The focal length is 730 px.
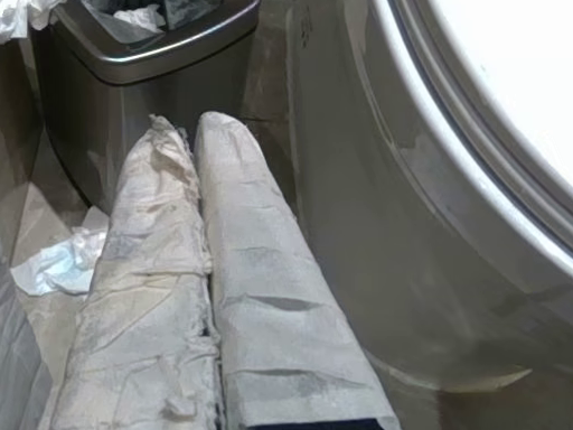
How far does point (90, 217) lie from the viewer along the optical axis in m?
0.861

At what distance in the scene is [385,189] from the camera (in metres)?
0.563

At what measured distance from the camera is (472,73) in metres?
0.432

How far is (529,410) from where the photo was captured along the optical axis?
76.5 cm

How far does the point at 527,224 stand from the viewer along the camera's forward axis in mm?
415

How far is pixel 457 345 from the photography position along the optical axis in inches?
24.11

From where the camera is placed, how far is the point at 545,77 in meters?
0.448

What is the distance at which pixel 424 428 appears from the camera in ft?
2.446

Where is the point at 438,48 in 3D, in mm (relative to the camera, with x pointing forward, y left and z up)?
(452, -86, 98)

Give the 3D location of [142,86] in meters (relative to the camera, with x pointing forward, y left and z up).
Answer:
(0.631, 0.126, 0.113)

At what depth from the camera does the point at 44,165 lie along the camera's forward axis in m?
0.872
